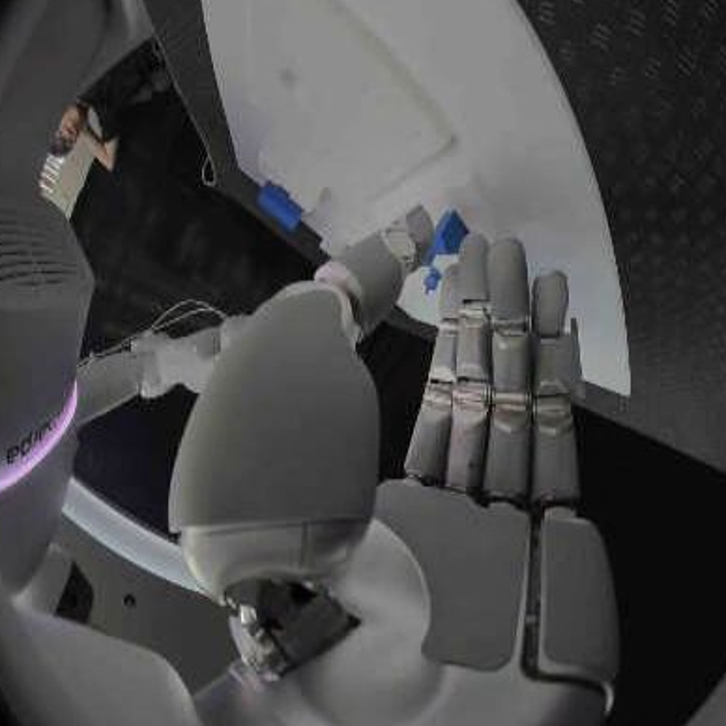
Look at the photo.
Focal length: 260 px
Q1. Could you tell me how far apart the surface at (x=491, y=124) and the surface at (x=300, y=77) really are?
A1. ~4.0 inches

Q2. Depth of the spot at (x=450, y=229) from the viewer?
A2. ~4.9 inches

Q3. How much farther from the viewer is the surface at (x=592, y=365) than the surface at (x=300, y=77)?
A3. ~2.3 inches

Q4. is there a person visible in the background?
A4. Yes, there's a person in the upper left of the view.

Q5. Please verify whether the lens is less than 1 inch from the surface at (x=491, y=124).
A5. no

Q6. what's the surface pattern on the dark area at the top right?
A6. It has a regular pattern of small raised marks.

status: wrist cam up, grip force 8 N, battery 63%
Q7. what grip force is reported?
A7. 8 N

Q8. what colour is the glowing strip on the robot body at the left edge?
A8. Pinkish purple

